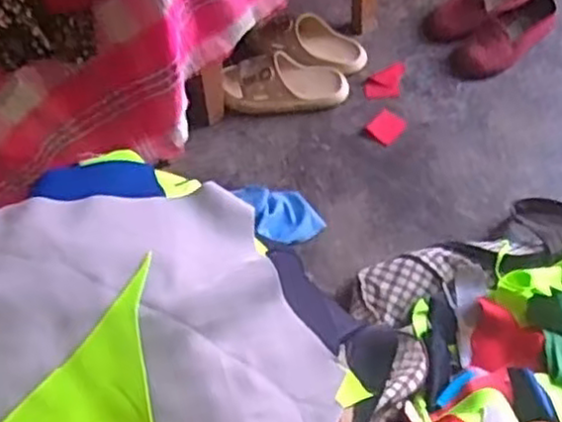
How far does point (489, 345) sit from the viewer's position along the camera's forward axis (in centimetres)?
90.8

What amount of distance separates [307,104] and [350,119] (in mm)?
80

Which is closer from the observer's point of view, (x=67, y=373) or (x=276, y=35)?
(x=67, y=373)

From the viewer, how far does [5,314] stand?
45.6 centimetres

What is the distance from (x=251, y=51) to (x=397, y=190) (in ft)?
1.22

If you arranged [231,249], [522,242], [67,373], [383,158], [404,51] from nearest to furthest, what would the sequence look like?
[67,373]
[231,249]
[522,242]
[383,158]
[404,51]

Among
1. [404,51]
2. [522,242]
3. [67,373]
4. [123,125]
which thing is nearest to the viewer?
[67,373]

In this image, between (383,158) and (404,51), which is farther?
(404,51)

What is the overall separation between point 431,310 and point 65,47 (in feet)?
1.83

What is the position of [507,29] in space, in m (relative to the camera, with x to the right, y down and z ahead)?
(0.408, -0.327, 1.296)

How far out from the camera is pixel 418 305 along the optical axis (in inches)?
37.36

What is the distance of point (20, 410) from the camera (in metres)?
0.42

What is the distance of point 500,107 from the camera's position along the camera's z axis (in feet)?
3.97

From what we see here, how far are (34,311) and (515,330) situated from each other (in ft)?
2.09

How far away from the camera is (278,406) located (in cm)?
45.2

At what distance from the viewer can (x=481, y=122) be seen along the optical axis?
3.900 ft

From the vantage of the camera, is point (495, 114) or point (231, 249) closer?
point (231, 249)

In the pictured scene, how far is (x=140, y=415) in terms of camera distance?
42.7 cm

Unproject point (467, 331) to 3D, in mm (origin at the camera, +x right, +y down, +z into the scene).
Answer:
(245, 158, 930)

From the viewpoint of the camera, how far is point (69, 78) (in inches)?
34.18

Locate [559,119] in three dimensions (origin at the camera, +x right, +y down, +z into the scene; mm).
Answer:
(467, -153, 1198)

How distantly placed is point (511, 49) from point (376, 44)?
0.775ft

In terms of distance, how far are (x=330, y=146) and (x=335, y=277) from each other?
0.25 metres
